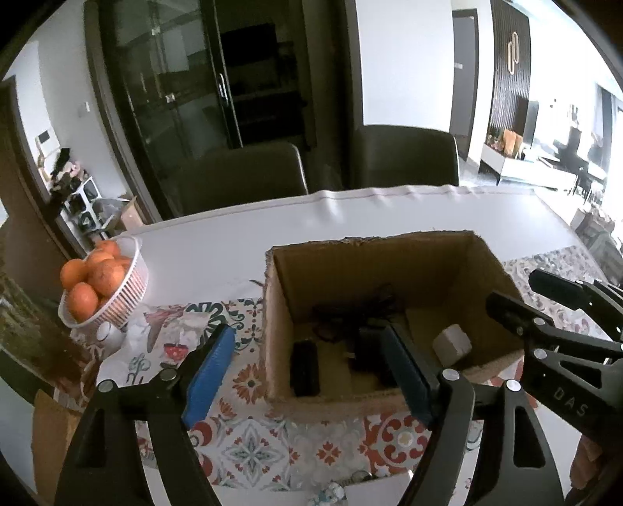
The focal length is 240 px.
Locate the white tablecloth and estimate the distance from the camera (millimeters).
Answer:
(350,217), 505 millimeters

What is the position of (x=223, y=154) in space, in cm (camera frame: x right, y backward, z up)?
(-23.6, -58.0, 30.4)

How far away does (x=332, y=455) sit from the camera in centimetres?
21.2

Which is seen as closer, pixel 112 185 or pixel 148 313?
pixel 148 313

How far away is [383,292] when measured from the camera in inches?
11.09

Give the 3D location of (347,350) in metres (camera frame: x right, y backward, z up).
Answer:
(0.051, -0.294, -0.111)

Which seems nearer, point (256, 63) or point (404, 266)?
point (404, 266)

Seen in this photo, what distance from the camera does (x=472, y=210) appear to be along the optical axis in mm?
491

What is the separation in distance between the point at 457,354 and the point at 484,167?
2842mm

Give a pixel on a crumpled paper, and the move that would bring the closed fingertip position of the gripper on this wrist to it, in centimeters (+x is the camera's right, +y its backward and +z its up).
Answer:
[155,330], offset (-21.4, -14.5, -5.7)

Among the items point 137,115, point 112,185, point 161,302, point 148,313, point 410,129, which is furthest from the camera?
point 112,185

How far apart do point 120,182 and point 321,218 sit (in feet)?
5.234

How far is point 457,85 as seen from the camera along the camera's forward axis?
2090mm

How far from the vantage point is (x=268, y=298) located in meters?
0.192

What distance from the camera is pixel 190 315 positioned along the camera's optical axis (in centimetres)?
32.3

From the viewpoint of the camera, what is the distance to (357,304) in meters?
0.295

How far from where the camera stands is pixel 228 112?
113.2cm

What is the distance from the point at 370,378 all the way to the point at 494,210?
21.83 inches

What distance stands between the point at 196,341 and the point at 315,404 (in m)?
0.250

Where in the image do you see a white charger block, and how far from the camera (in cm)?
(451, 345), 23.4 cm

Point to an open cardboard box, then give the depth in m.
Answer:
[483,257], 0.212 m
